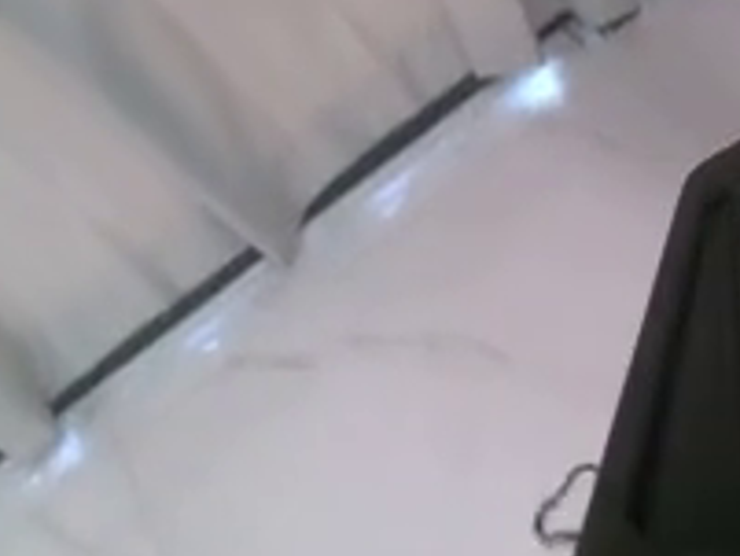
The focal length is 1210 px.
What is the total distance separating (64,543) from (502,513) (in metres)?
0.571

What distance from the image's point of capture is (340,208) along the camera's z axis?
1.656 metres

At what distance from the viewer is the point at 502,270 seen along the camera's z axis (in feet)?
4.777

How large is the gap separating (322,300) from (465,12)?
413 mm

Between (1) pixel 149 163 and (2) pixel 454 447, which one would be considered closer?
(2) pixel 454 447

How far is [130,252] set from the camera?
5.258ft

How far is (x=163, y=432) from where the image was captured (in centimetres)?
158.1

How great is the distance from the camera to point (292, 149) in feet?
5.290

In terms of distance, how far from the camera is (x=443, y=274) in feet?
4.938

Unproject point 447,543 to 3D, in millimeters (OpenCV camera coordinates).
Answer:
(85, 275, 1277)

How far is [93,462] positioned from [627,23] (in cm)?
88.3

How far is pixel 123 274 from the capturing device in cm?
162.0

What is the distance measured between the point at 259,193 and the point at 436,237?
22.9 cm

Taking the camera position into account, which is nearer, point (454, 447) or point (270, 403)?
point (454, 447)

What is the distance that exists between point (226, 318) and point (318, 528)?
0.371 metres

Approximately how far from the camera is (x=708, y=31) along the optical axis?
1.518 m

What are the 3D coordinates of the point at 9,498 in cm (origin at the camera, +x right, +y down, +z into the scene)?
(-42.7, 27.1, 164.7)

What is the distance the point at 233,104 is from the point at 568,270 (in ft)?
1.516

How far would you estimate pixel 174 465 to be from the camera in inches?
60.56

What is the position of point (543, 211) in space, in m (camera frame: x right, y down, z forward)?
(0.215, -0.081, 1.478)
